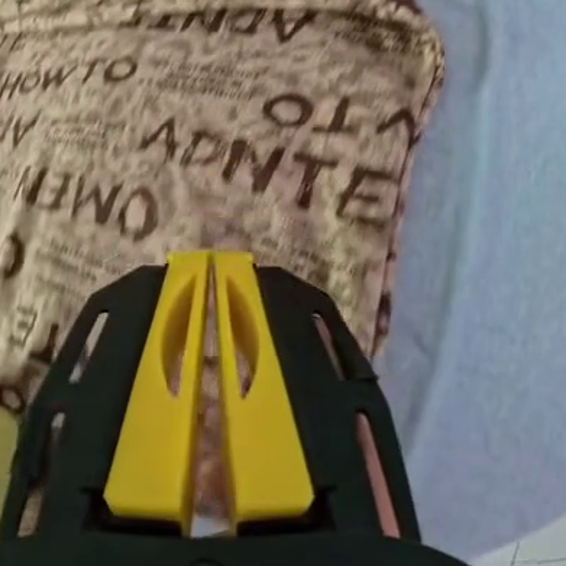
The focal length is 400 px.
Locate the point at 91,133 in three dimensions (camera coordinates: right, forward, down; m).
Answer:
(-0.148, 0.278, -0.119)

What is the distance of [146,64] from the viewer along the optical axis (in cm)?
27.6

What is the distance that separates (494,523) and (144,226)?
0.939 feet

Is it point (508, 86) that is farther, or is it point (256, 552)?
point (508, 86)

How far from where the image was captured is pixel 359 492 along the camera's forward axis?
0.063 m

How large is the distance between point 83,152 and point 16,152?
9.0 centimetres

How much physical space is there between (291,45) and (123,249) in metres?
0.184

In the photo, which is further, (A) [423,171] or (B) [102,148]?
(B) [102,148]

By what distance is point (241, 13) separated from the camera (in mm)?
263

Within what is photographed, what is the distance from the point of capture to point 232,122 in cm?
25.1

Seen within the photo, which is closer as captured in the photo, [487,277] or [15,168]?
[487,277]

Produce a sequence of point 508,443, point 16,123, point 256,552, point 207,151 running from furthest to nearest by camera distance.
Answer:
point 16,123, point 207,151, point 508,443, point 256,552

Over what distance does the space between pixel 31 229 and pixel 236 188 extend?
179 millimetres

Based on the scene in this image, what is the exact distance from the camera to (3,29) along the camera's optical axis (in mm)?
325

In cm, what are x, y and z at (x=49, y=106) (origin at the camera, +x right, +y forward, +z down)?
(-20.5, 29.6, -15.9)

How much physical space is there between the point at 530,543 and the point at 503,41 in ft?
1.020

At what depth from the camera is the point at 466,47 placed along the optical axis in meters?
0.227

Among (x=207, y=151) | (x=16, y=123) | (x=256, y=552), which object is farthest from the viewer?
(x=16, y=123)

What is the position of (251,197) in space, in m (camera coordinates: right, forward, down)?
(-0.019, 0.241, -0.052)

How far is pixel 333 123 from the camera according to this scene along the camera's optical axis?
231 millimetres

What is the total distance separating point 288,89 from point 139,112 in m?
0.115

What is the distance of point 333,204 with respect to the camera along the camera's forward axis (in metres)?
0.224

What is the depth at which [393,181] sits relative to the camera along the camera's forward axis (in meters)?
0.214
